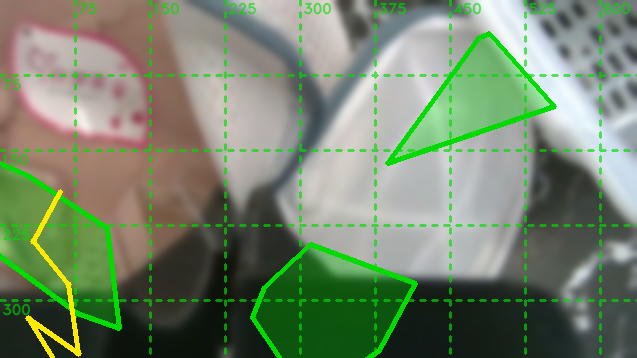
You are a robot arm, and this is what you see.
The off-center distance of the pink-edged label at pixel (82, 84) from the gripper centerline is 55 mm left.
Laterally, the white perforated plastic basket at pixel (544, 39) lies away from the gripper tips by 97 mm right.
